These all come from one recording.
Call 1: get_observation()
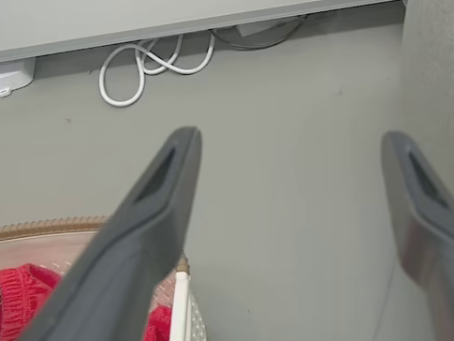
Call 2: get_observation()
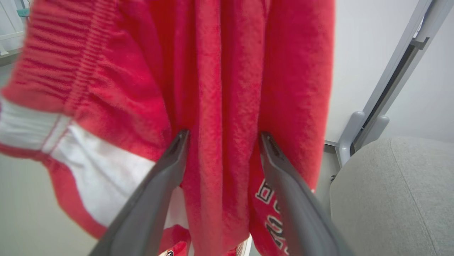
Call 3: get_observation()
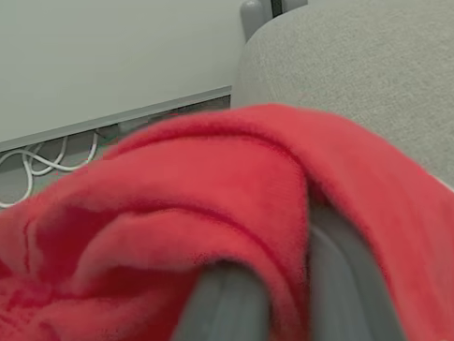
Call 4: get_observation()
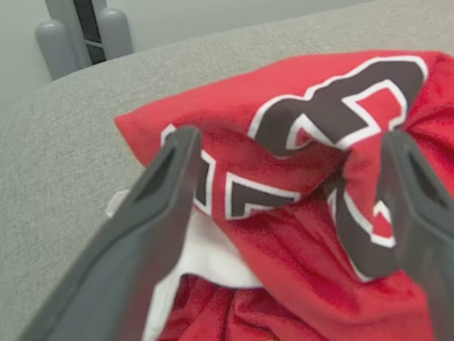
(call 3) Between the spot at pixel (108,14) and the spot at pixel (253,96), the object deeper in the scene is the spot at pixel (108,14).
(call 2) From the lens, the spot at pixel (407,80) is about 0.512 m away.
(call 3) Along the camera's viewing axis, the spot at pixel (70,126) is 0.879 m out.
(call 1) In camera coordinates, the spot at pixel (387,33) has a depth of 0.719 m.
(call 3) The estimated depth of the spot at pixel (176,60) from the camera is 0.823 m.
